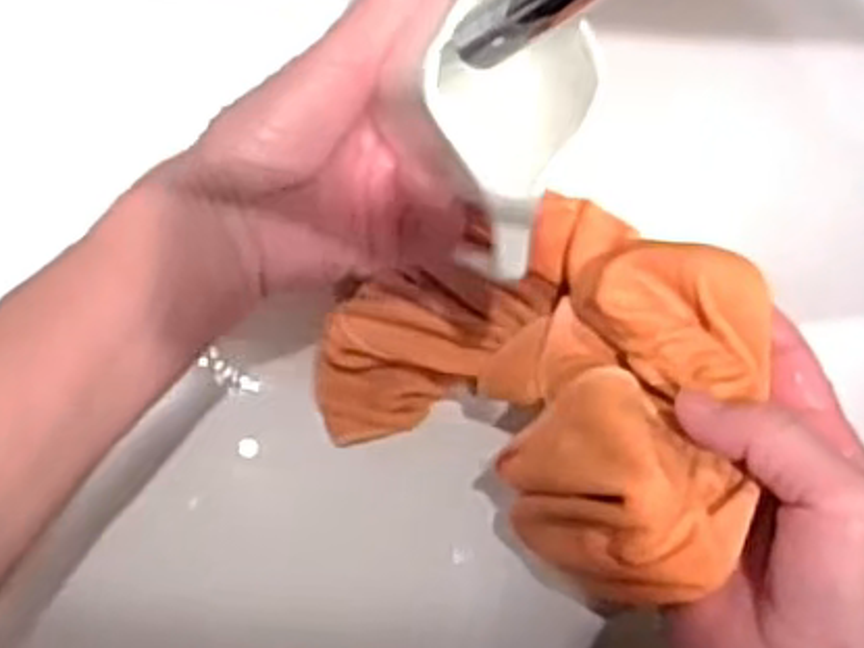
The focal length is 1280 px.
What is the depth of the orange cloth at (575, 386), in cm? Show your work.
Endpoints: (316, 389), (770, 389)
Actual size ≈ 17.6 cm
Size in the image = 770 - 316 = 454 px
Depth = focal length · actual size / size in the image = 1280 · 17.6 / 454 = 49.6 cm
